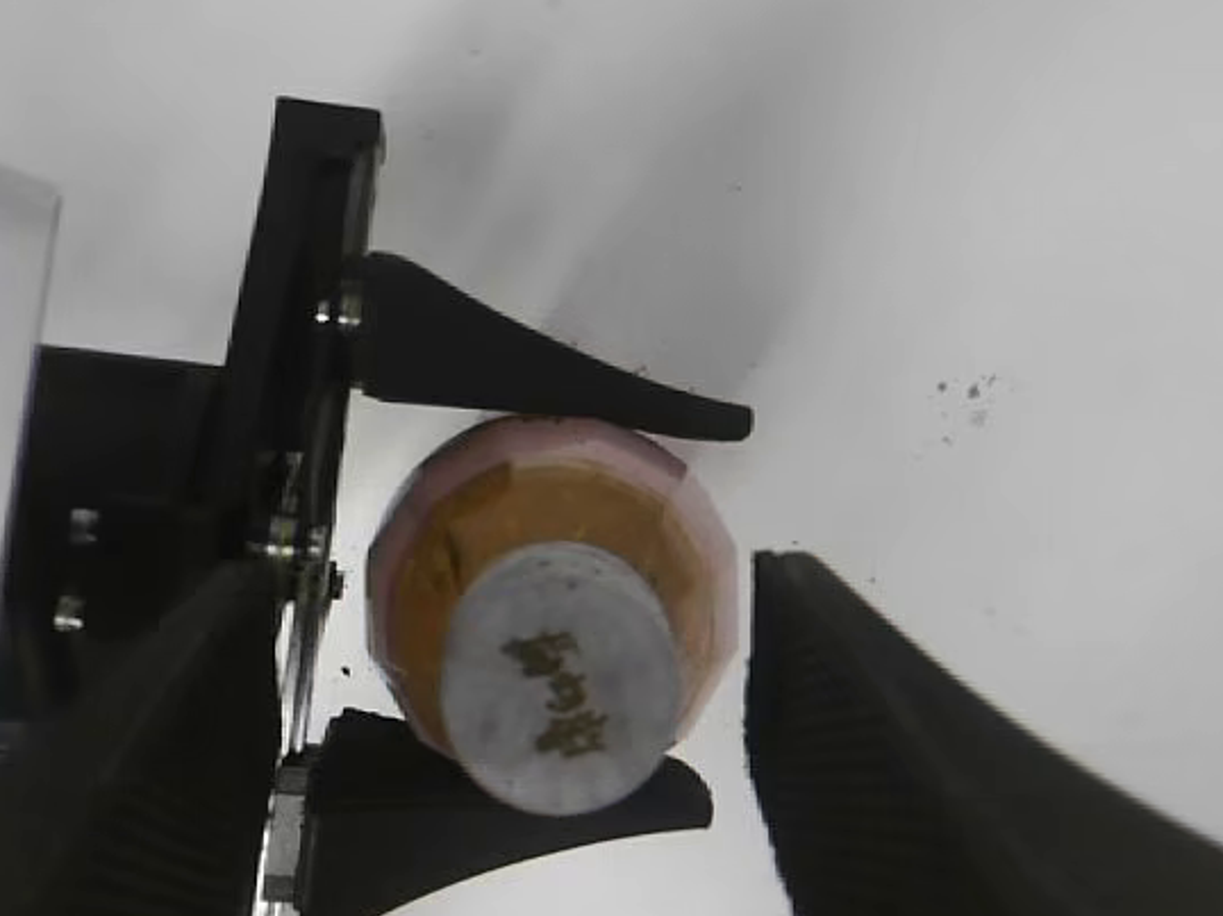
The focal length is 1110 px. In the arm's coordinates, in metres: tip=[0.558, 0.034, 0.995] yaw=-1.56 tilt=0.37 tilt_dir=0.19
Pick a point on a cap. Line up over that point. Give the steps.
Cap: at (558, 680)
Spot straight below the gripper: (520, 628)
Gap right in the picture ~ 0.005 m
Gap up in the picture ~ -0.006 m
Picture right, in the arm's axes = (cos(yaw), sin(yaw)) = (cos(-1.56), sin(-1.56)) = (0.011, -1.000)
Picture up, in the arm's axes = (-sin(yaw), cos(yaw)) = (1.000, 0.011)
Move = gap right * picture right + gap up * picture up = 0.005 * (0.011, -1.000) + (-0.006) * (1.000, 0.011) = (-0.006, -0.005) m
Target = tip + move = (0.558, 0.034) + (-0.006, -0.005) = (0.552, 0.029) m
Distance to move = sqrt((-0.006)**2 + (-0.005)**2) = 0.008 m
Lined up before the move (within 0.02 m)? 0.008 < 0.02, so yes
